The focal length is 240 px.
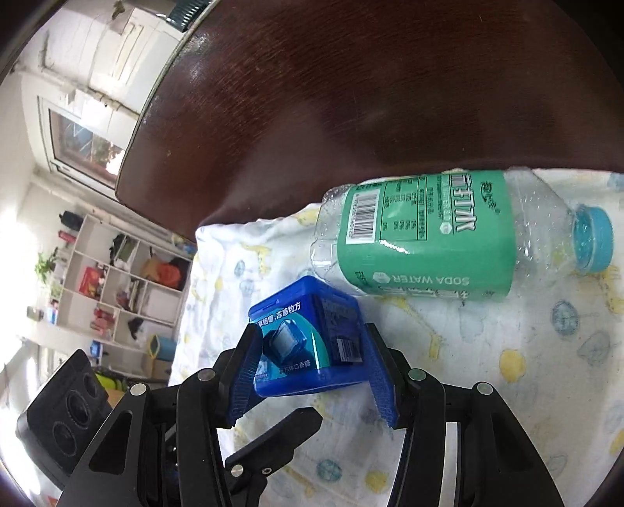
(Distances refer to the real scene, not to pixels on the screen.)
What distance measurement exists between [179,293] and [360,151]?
2.272m

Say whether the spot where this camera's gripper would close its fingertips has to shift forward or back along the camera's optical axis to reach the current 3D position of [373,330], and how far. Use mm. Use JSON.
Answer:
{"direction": "back", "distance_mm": 24}

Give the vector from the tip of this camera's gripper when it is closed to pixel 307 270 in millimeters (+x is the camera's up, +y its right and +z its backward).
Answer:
(33, -3, -64)

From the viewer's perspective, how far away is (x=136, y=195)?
9.20 inches

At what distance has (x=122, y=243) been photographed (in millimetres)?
1604

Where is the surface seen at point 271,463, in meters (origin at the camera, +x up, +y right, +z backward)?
(-0.090, -0.018, -0.082)

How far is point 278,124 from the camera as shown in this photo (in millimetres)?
115

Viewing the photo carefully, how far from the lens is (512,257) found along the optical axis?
61 millimetres

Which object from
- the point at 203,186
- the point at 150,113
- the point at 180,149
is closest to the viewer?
the point at 150,113

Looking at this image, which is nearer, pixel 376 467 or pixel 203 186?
pixel 376 467

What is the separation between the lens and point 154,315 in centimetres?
180.2

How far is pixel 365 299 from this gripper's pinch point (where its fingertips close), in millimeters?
44

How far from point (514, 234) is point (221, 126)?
0.157 m

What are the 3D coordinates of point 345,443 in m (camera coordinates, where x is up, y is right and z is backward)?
(-0.112, 0.022, -0.121)

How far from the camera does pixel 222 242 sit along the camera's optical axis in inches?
10.73

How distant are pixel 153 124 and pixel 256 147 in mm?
82

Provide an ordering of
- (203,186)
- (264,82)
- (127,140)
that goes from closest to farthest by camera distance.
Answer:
(264,82) < (203,186) < (127,140)

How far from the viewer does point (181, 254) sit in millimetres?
2041

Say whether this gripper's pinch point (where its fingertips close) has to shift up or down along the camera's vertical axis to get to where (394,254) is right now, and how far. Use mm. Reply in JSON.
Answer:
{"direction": "up", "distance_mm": 41}

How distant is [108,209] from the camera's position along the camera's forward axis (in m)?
1.485

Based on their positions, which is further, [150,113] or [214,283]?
[214,283]

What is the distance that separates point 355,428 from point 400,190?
0.136 m

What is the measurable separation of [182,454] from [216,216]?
0.241 metres

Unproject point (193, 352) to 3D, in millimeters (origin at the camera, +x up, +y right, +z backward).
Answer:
(-111, -150, -269)

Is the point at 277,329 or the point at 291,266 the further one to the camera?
the point at 291,266

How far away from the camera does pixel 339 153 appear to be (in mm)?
128

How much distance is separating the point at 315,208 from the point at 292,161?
39 mm
